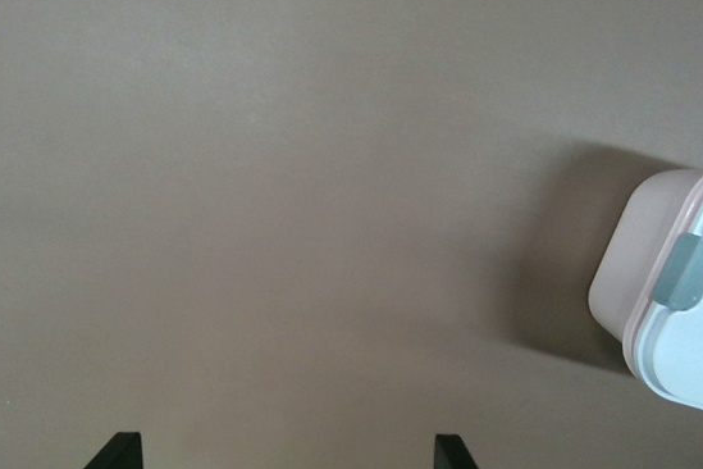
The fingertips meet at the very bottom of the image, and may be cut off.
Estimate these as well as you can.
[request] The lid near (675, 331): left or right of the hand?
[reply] right
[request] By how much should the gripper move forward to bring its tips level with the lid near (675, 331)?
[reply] 28.9 cm
